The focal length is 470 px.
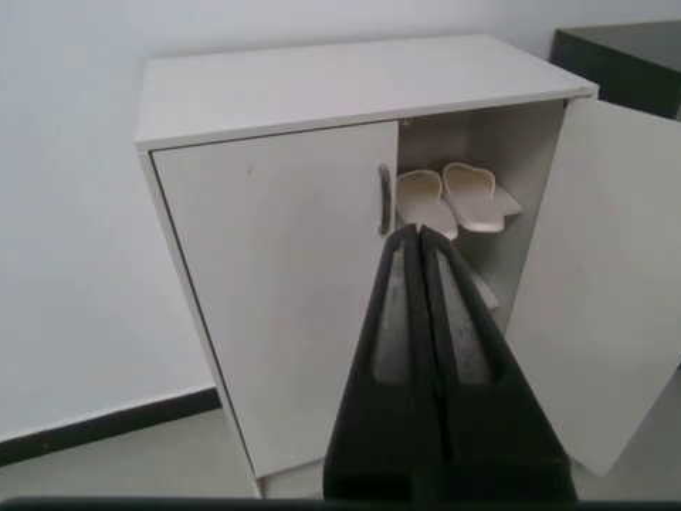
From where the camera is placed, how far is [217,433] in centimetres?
90.9

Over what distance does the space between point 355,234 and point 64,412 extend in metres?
0.688

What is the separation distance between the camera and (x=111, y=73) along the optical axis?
1.870 feet

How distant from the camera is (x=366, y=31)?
0.612m

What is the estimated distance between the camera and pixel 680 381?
0.964 m

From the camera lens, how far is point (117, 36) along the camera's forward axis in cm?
55.2

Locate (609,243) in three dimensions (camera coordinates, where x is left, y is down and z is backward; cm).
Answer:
(-32.3, -1.5, -53.4)

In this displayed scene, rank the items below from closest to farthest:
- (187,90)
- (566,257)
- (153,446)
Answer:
(187,90) < (566,257) < (153,446)

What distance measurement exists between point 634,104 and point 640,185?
6.02 inches

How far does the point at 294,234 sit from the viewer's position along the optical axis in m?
0.463

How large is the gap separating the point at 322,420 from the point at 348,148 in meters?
0.416

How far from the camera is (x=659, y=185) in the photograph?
468mm

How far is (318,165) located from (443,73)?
0.594 feet

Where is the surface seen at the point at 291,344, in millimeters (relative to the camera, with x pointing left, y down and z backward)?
(57, 104, -553)

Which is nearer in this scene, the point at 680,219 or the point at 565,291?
the point at 680,219

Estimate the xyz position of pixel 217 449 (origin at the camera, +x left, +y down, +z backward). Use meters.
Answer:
(0.228, 0.363, -0.889)

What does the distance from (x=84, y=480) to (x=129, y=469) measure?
2.95 inches

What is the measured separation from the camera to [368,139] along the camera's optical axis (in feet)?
1.396

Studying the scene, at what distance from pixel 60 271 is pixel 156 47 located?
0.349 metres

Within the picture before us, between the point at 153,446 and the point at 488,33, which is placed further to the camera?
the point at 153,446

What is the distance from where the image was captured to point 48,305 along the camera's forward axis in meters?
0.725

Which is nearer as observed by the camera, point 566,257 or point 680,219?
point 680,219

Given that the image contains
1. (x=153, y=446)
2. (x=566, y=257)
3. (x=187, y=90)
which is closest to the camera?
(x=187, y=90)
